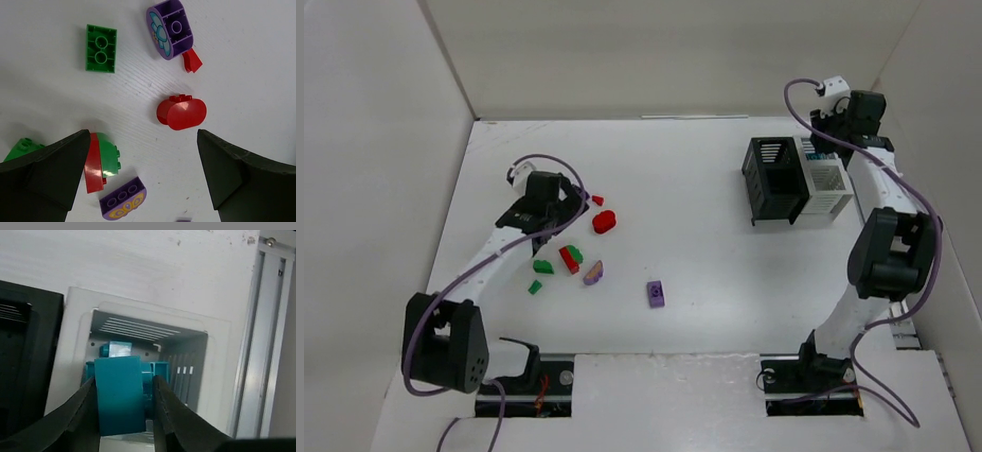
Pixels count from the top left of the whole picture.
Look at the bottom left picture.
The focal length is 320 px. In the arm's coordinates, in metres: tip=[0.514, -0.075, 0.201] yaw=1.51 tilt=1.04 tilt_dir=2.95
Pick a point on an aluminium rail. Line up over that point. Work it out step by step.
Aluminium rail: at (257, 331)
Where the gripper would land: (128, 383)
Error right in the image ~ 0.194 m
Error up in the image ~ 0.066 m
Image right, in the arm's axes = (cos(yaw), sin(yaw)) = (cos(1.51), sin(1.51)) = (0.061, 0.998)
Image up, in the arm's axes = (-sin(yaw), cos(yaw)) = (-0.998, 0.061)
Move = error right * image right + error up * image up = 0.194 * (0.061, 0.998) + 0.066 * (-0.998, 0.061) = (-0.054, 0.198) m
New position = tip + move = (0.514, -0.075) + (-0.054, 0.198) = (0.460, 0.123) m
Length of the move = sqrt((-0.054)**2 + 0.198**2) = 0.205 m
Already lined up (within 0.02 m)? 0.205 >= 0.02, so no
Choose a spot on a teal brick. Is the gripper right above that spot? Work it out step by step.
Teal brick: at (120, 397)
Where the gripper would land: (128, 383)
Error right in the image ~ -0.006 m
Error up in the image ~ -0.006 m
Image right, in the arm's axes = (cos(yaw), sin(yaw)) = (cos(1.51), sin(1.51)) = (0.061, 0.998)
Image up, in the arm's axes = (-sin(yaw), cos(yaw)) = (-0.998, 0.061)
Move = error right * image right + error up * image up = -0.006 * (0.061, 0.998) + (-0.006) * (-0.998, 0.061) = (0.006, -0.006) m
New position = tip + move = (0.514, -0.075) + (0.006, -0.006) = (0.520, -0.081) m
Length of the move = sqrt(0.006**2 + (-0.006)**2) = 0.008 m
Lined up (within 0.02 m)? 0.008 < 0.02, so yes
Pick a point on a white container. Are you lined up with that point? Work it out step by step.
White container: at (146, 308)
Where the gripper would land: (128, 383)
Error right in the image ~ 0.019 m
Error up in the image ~ 0.046 m
Image right, in the arm's axes = (cos(yaw), sin(yaw)) = (cos(1.51), sin(1.51)) = (0.061, 0.998)
Image up, in the arm's axes = (-sin(yaw), cos(yaw)) = (-0.998, 0.061)
Move = error right * image right + error up * image up = 0.019 * (0.061, 0.998) + 0.046 * (-0.998, 0.061) = (-0.045, 0.022) m
New position = tip + move = (0.514, -0.075) + (-0.045, 0.022) = (0.469, -0.053) m
Length of the move = sqrt((-0.045)**2 + 0.022**2) = 0.050 m
Lined up (within 0.02 m)? 0.050 >= 0.02, so no
